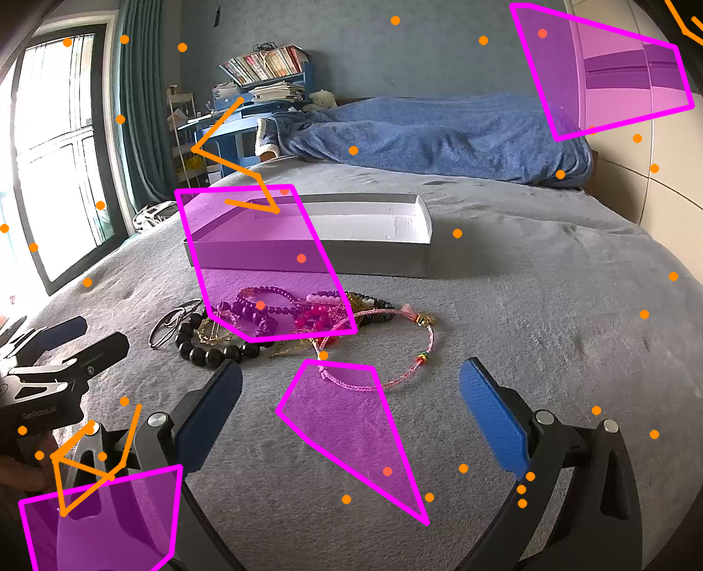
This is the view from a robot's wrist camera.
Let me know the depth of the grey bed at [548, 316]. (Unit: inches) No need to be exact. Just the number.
8
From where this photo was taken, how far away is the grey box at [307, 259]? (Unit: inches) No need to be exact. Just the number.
11
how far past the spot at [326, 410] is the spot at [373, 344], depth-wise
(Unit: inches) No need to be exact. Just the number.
2
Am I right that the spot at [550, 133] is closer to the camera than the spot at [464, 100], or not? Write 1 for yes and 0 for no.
1
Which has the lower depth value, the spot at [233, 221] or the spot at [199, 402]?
spot at [199, 402]
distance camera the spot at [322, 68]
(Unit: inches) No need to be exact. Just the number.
54
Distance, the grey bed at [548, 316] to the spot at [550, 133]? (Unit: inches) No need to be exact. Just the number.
36
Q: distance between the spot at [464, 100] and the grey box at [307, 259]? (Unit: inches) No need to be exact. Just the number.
48
